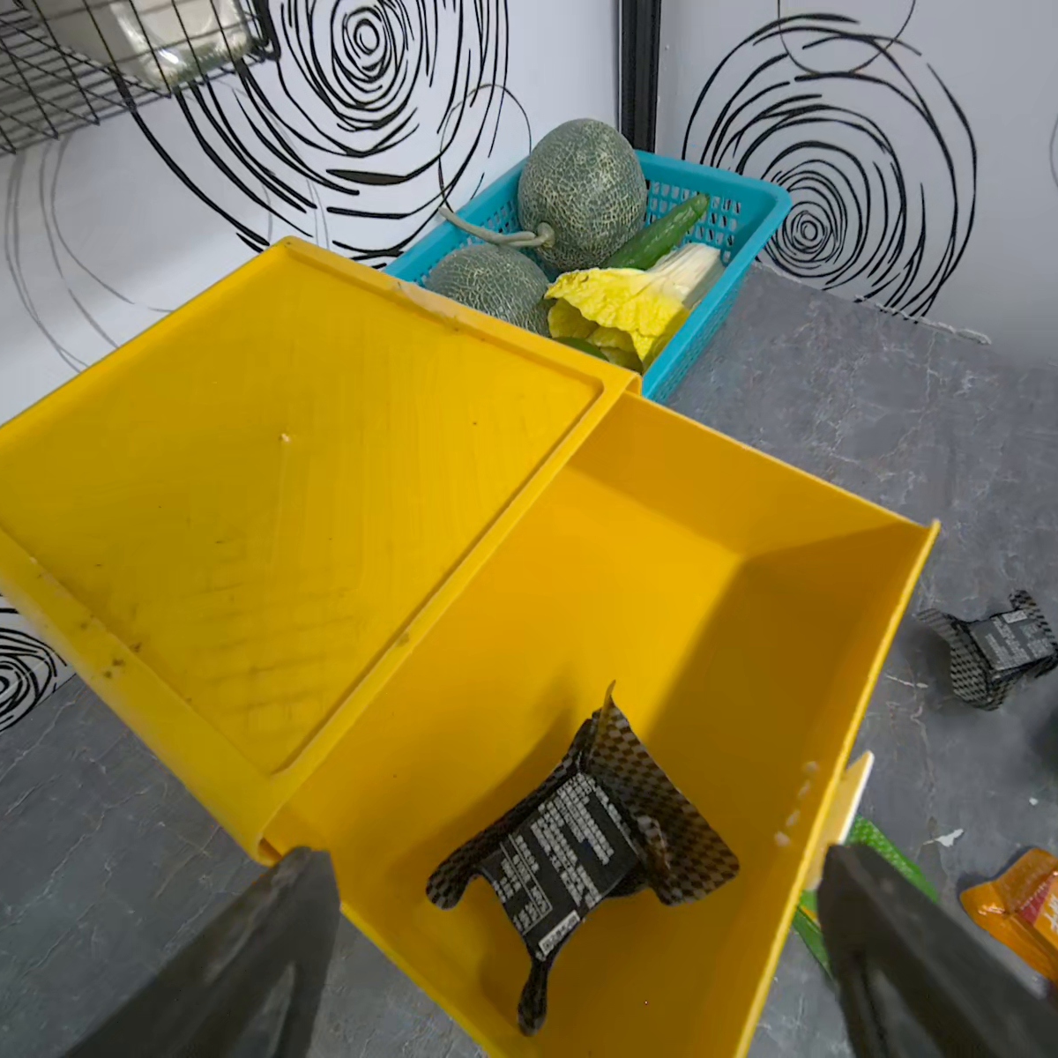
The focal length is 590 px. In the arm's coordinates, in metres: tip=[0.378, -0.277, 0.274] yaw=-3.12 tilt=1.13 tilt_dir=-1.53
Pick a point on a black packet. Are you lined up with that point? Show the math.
Black packet: at (581, 847)
Going straight down, the gripper lands at: (593, 944)
Offset right in the picture ≈ -0.003 m
Offset up in the picture ≈ 0.022 m
Picture right, in the arm's axes = (cos(yaw), sin(yaw)) = (cos(-3.12), sin(-3.12)) = (-1.000, -0.022)
Picture up, in the arm's axes = (-sin(yaw), cos(yaw)) = (0.022, -1.000)
Move = offset right * picture right + offset up * picture up = -0.003 * (-1.000, -0.022) + 0.022 * (0.022, -1.000) = (0.003, -0.022) m
Target = tip + move = (0.378, -0.277) + (0.003, -0.022) = (0.381, -0.299) m
Distance to move = sqrt(0.003^2 + (-0.022)^2) = 0.022 m
Lined up (within 0.02 m)? 0.022 >= 0.02, so no
